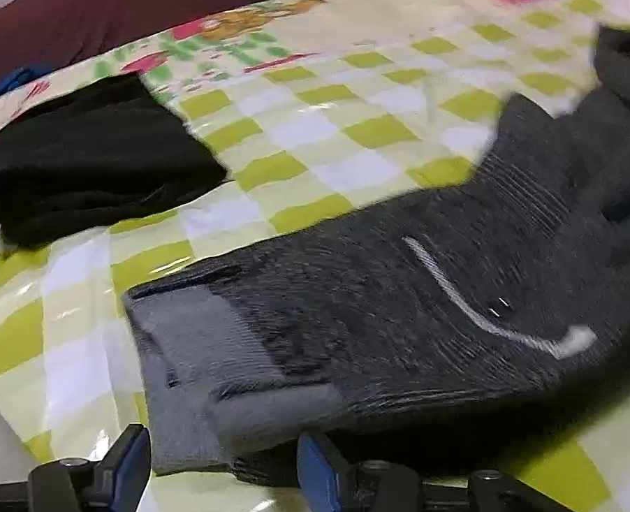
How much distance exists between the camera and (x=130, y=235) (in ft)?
1.212

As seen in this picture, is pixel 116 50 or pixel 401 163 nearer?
pixel 401 163

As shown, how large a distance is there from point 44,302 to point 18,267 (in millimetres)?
83

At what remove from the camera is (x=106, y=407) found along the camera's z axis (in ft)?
0.806

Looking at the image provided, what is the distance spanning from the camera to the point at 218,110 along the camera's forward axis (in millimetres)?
585

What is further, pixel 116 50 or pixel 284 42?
pixel 116 50

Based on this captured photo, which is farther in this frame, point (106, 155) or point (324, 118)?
point (324, 118)

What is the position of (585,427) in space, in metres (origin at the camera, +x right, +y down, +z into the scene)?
(0.110, 0.063, 0.180)

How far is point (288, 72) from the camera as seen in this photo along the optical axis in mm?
648

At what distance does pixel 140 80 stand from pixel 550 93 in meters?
0.443

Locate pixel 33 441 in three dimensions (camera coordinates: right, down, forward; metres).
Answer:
(-0.147, 0.097, 0.234)

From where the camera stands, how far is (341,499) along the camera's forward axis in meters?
0.093

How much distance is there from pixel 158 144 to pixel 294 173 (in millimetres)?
124

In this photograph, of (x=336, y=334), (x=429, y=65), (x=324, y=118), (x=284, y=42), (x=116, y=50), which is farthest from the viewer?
(x=116, y=50)

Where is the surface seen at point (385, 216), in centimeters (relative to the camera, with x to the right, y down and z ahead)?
(4.0, -2.2, 29.4)

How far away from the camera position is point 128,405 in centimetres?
24.4

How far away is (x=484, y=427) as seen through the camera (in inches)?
7.15

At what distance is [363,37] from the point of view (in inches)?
29.81

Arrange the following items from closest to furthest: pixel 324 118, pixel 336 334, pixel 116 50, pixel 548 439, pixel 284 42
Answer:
pixel 548 439
pixel 336 334
pixel 324 118
pixel 284 42
pixel 116 50

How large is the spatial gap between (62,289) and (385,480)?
298 mm

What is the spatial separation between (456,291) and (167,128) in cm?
33.5

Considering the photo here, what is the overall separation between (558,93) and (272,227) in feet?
1.141

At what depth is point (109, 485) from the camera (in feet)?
0.291
